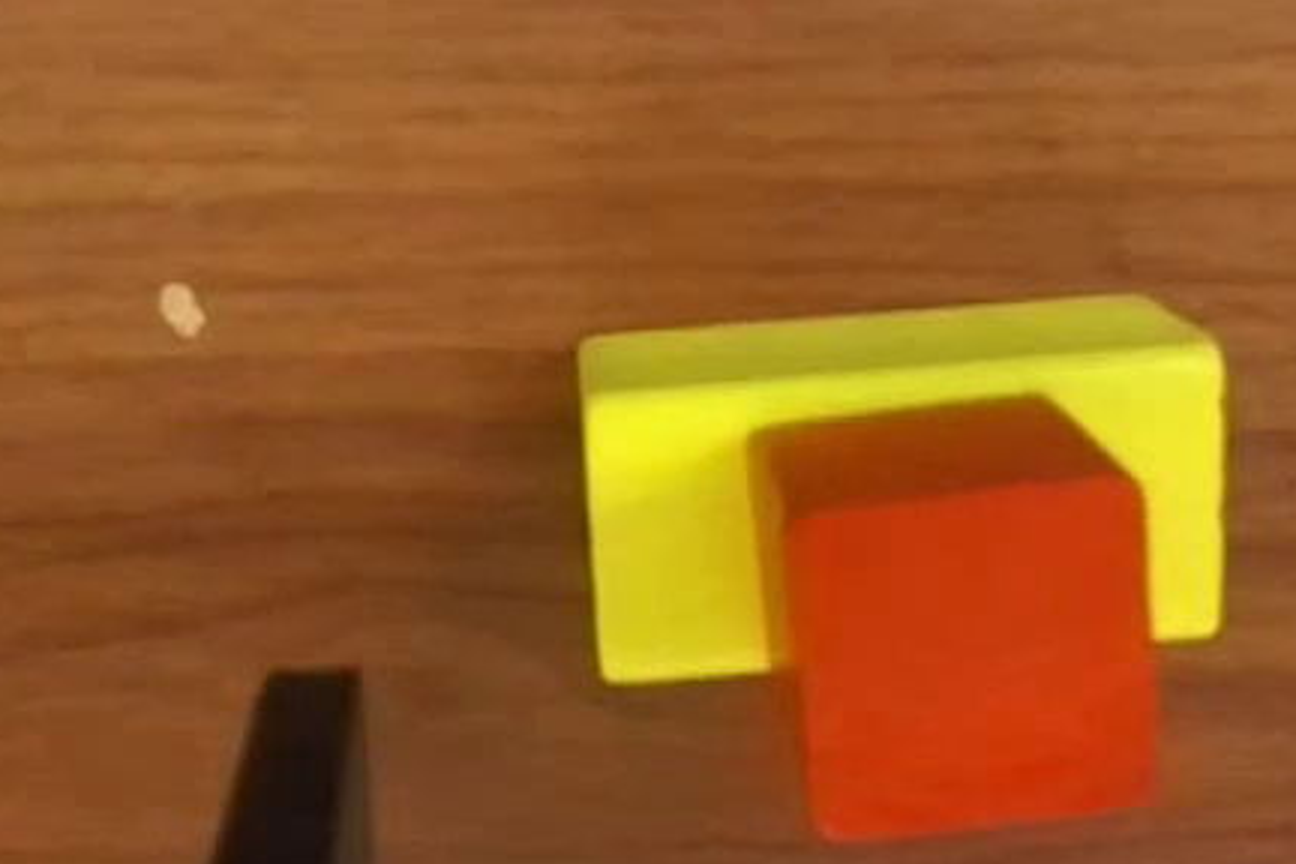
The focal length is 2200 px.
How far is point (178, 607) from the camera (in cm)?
24.8
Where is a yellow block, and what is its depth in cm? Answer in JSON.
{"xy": [688, 394], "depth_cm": 21.1}
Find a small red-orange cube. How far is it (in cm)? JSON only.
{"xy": [955, 520], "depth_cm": 18.1}
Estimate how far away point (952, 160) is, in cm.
23.6
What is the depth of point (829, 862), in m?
0.259
